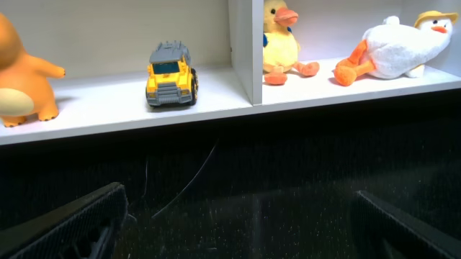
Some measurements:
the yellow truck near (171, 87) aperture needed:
6 centimetres
